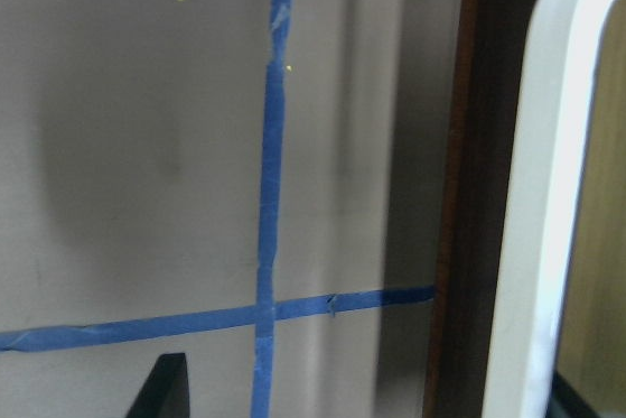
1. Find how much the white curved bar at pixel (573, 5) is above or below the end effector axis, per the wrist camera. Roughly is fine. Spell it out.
Up by ten centimetres
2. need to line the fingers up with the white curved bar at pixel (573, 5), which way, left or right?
Right
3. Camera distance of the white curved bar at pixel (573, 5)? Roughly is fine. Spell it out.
Thirteen centimetres
